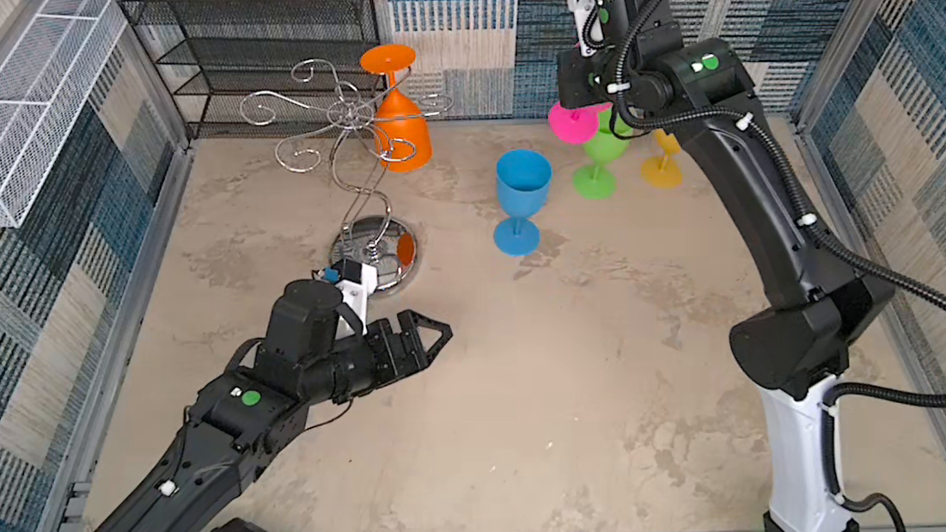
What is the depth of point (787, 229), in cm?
53.4
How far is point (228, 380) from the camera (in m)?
0.581
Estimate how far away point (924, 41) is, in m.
0.961
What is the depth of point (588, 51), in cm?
72.9
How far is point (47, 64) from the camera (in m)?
0.832
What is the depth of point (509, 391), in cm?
90.6
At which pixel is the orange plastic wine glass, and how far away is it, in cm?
(403, 137), 93.6 cm
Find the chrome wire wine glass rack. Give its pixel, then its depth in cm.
(353, 120), 79.7 cm
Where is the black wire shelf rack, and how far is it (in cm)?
(243, 39), 112.2 cm
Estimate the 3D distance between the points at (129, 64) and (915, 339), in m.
1.330
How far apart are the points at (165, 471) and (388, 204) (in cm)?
51.8
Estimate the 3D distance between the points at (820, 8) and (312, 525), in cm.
111.6
